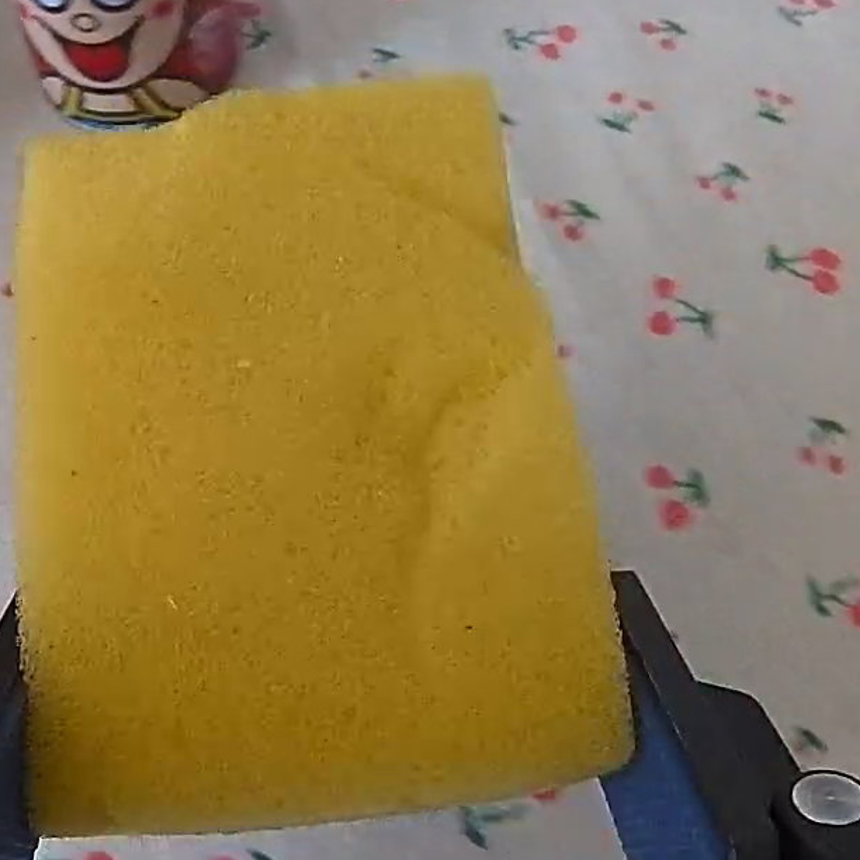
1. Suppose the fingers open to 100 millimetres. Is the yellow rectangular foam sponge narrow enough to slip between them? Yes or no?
yes
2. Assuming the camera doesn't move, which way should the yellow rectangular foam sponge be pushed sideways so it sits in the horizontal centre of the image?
right
